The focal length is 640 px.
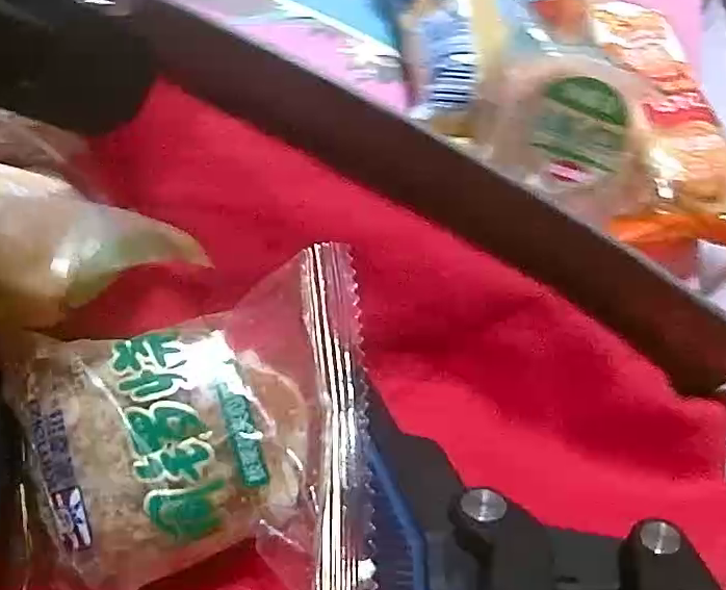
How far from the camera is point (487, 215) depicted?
0.13 metres

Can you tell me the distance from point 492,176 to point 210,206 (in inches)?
2.26

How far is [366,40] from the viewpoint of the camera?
17.4 centimetres

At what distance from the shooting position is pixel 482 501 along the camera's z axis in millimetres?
86

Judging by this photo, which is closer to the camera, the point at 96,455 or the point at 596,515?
the point at 96,455

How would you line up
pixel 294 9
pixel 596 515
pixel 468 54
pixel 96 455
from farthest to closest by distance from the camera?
pixel 294 9 → pixel 468 54 → pixel 596 515 → pixel 96 455

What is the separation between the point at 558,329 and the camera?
0.424 feet

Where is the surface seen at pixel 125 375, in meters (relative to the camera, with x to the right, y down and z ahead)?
(-0.035, 0.013, 0.090)

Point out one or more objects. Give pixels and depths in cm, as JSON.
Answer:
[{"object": "tray", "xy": [396, 186], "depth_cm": 13.1}]

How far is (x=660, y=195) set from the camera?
14.3 centimetres

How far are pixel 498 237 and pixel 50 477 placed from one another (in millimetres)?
94

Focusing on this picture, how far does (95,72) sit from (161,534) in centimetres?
6.8

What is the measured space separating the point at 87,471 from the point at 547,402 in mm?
91

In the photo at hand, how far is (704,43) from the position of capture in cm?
22.7

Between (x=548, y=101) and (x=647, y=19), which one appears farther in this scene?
(x=647, y=19)

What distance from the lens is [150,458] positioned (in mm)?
86

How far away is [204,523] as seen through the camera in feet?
0.29

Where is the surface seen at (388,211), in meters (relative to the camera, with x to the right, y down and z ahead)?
(0.005, -0.017, 0.130)
